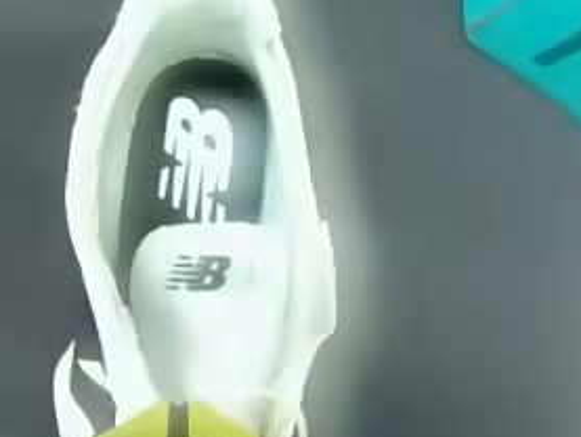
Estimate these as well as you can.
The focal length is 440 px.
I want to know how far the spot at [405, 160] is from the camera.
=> 0.26 m
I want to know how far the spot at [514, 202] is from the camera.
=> 0.29 m
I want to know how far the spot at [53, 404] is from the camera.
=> 0.19 m
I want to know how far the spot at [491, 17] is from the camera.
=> 0.26 m
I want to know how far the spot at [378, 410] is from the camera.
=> 0.24 m
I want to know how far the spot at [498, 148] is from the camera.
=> 0.29 m
